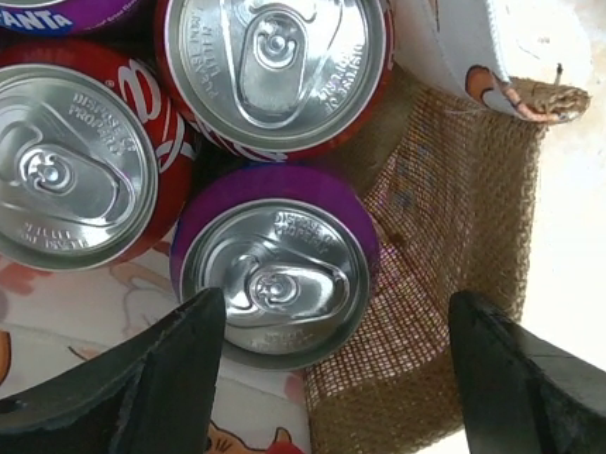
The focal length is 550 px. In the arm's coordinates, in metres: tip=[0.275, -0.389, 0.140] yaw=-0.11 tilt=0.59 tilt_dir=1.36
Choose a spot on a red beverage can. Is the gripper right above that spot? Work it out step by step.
Red beverage can: at (68, 150)
Where the gripper would land: (337, 301)
Offset right in the image ≈ -0.065 m
Offset up in the image ≈ 0.043 m
Image right, in the arm's axes = (cos(yaw), sin(yaw)) = (cos(-0.11), sin(-0.11)) = (0.994, -0.110)
Image up, in the arm's axes = (-sin(yaw), cos(yaw)) = (0.110, 0.994)
Move = offset right × image right + offset up × image up = -0.065 × (0.994, -0.110) + 0.043 × (0.110, 0.994) = (-0.060, 0.050) m
New position = tip + move = (0.275, -0.389) + (-0.060, 0.050) = (0.215, -0.339) m
Length of the move = √((-0.060)² + 0.050²) = 0.078 m
Lined up (within 0.02 m)? 0.078 ≥ 0.02, so no
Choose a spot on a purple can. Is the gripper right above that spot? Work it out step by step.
Purple can: at (281, 237)
Where the gripper would land: (337, 301)
Offset right in the image ≈ -0.015 m
Offset up in the image ≈ 0.018 m
Image right, in the arm's axes = (cos(yaw), sin(yaw)) = (cos(-0.11), sin(-0.11)) = (0.994, -0.110)
Image up, in the arm's axes = (-sin(yaw), cos(yaw)) = (0.110, 0.994)
Move = offset right × image right + offset up × image up = -0.015 × (0.994, -0.110) + 0.018 × (0.110, 0.994) = (-0.013, 0.020) m
New position = tip + move = (0.275, -0.389) + (-0.013, 0.020) = (0.262, -0.369) m
Length of the move = √((-0.013)² + 0.020²) = 0.024 m
Lined up (within 0.02 m)? 0.024 ≥ 0.02, so no
